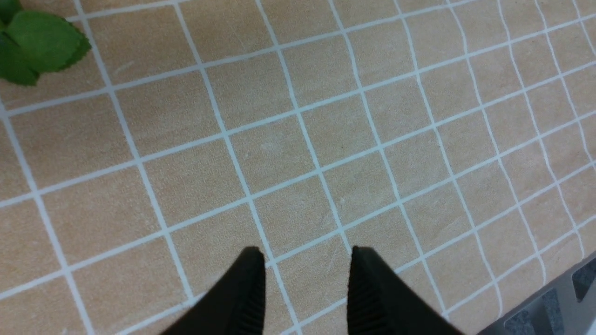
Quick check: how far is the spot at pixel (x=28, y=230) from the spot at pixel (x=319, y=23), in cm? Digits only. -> 19.9
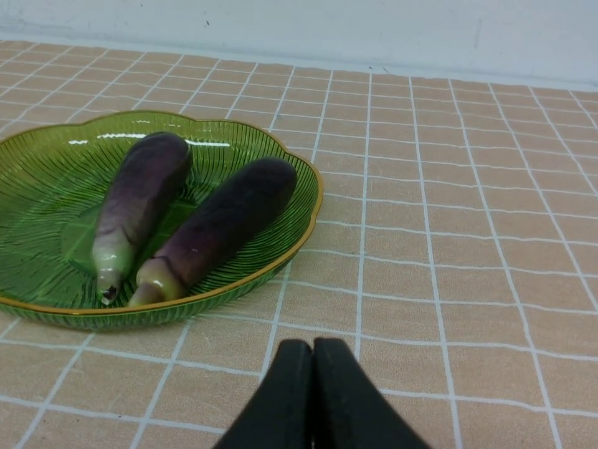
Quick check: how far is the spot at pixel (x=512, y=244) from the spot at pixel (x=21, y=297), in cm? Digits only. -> 33.2
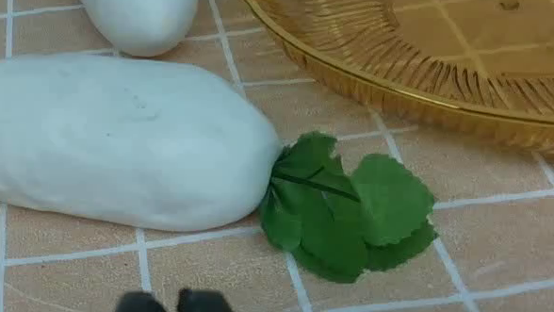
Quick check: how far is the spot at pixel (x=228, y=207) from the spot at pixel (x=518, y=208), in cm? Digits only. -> 9.9
